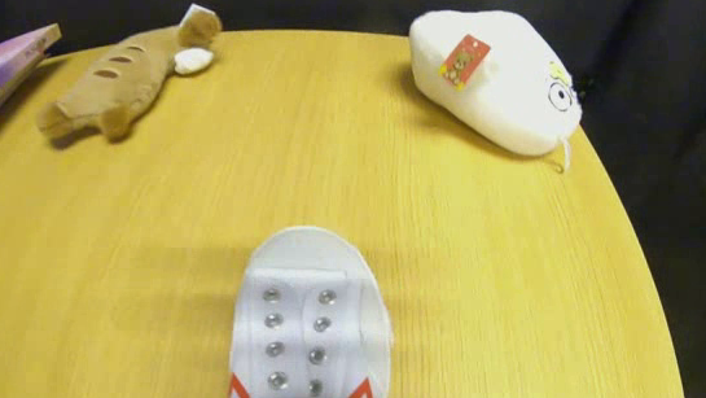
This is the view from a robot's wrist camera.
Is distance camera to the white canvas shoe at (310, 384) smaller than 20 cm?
Yep
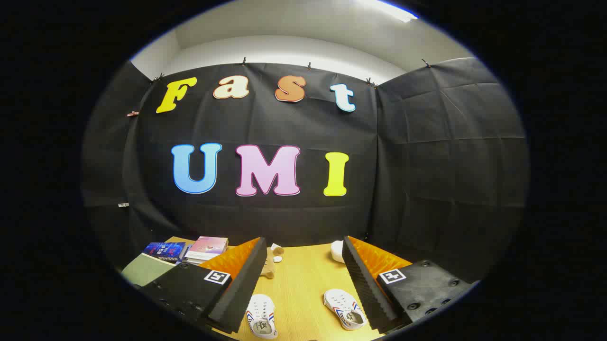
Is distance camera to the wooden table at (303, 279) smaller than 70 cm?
Yep
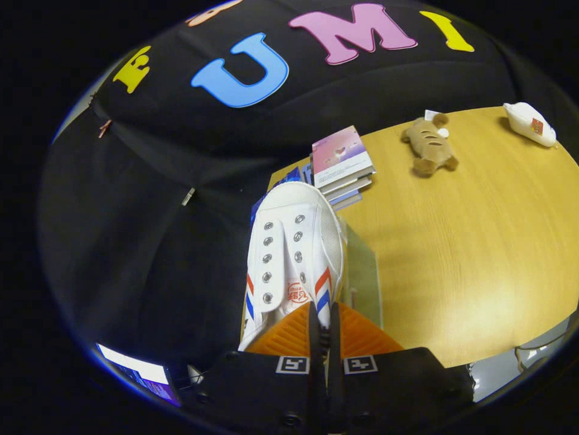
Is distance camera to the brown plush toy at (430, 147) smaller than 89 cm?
Yep
